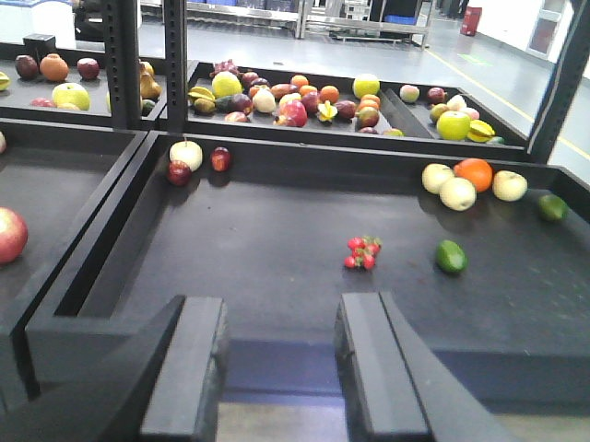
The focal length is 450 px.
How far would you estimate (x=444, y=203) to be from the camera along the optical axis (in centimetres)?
111.6

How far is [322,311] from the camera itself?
74.9 cm

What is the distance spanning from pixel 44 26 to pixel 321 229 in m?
2.351

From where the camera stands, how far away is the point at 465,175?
1166 millimetres

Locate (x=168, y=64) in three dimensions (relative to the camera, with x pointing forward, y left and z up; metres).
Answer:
(1.090, 0.271, 0.325)

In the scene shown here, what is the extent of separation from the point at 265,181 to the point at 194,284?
1.426 feet

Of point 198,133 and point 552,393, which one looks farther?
point 198,133

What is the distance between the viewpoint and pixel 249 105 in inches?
59.32

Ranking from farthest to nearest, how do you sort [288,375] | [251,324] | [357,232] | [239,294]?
1. [357,232]
2. [239,294]
3. [251,324]
4. [288,375]

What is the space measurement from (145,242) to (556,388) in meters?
0.709

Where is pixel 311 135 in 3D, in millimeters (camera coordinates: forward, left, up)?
(1295, -82, 187)

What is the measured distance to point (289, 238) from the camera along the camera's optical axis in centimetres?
92.9

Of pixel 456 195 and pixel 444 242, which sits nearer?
pixel 444 242

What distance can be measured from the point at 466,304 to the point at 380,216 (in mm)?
300

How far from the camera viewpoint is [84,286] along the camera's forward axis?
2.268ft

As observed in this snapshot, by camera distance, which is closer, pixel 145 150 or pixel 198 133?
pixel 145 150

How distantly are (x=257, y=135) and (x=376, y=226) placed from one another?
0.465 meters

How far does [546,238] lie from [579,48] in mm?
489

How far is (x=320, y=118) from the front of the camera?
1.574 m

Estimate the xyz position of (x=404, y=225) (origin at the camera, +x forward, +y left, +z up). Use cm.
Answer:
(102.4, -27.4, -5.4)

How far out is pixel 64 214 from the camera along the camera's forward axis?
3.012 ft

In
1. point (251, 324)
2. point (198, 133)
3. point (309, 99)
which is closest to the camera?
point (251, 324)

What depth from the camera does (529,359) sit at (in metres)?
0.627
